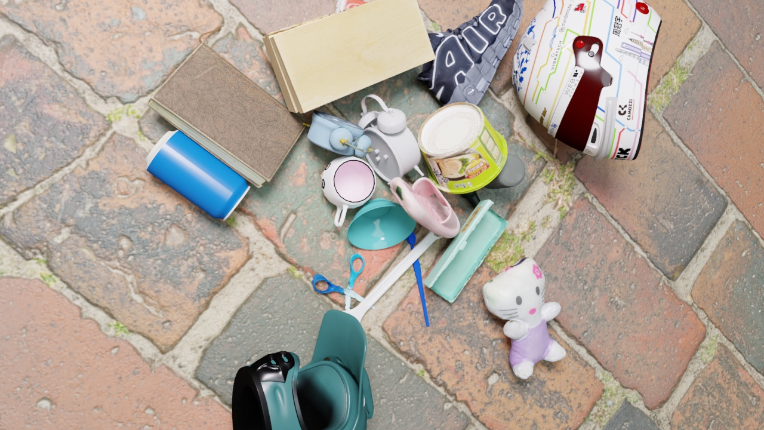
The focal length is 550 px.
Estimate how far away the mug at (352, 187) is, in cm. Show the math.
Edge pixels: (341, 156), (341, 226)
True size across the view ~ 11.8 cm
Size in the image = 226 - 156 = 70 px
Depth = focal length * true size / size in the image = 550 * 11.8 / 70 = 92.7 cm
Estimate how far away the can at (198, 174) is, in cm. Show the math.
Edge pixels: (155, 144), (238, 205)
True size across the view ~ 16.0 cm
Size in the image = sqrt((238 - 155)**2 + (205 - 144)**2) = 103 px
Depth = focal length * true size / size in the image = 550 * 16.0 / 103 = 85.4 cm
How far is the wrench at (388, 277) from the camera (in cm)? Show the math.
Edge pixels: (352, 316), (437, 236)
True size across the view ~ 20.9 cm
Size in the image = sqrt((437 - 352)**2 + (316 - 236)**2) = 117 px
Depth = focal length * true size / size in the image = 550 * 20.9 / 117 = 98.2 cm
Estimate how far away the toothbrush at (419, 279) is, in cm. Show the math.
Edge pixels: (412, 231), (427, 327)
True size across the view ~ 17.7 cm
Size in the image = sqrt((427 - 412)**2 + (327 - 231)**2) = 97 px
Depth = focal length * true size / size in the image = 550 * 17.7 / 97 = 100.4 cm
